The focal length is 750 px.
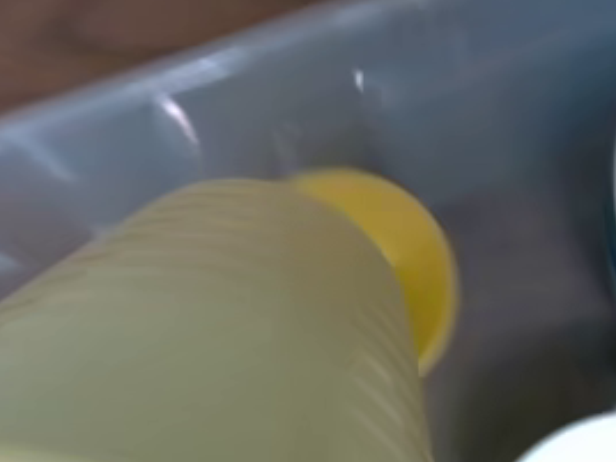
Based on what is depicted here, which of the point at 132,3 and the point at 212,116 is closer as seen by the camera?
the point at 212,116

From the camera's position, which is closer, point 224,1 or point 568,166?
point 568,166

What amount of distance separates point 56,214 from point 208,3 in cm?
18.2

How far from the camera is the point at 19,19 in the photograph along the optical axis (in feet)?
1.360

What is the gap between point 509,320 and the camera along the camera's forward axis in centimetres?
31.3

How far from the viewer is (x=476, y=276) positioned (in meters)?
0.322

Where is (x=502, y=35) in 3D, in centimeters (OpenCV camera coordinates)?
(6.4, -6.4, 24.3)

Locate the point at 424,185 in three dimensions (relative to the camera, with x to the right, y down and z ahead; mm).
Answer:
(52, -20, 326)

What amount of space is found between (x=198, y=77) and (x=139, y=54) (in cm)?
18.1

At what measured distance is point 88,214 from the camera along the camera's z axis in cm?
26.5

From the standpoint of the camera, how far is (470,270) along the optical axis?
1.061ft

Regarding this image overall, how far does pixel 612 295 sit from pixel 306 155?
14.5cm

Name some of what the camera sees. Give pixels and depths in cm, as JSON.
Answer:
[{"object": "tilted yellow cup", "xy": [143, 414], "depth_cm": 6.8}]

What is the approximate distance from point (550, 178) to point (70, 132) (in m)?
0.202

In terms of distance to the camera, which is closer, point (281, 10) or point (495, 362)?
point (495, 362)

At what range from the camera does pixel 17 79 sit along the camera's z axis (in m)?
0.404

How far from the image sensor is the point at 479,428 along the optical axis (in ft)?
0.992

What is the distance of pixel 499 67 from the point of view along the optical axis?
0.258 metres
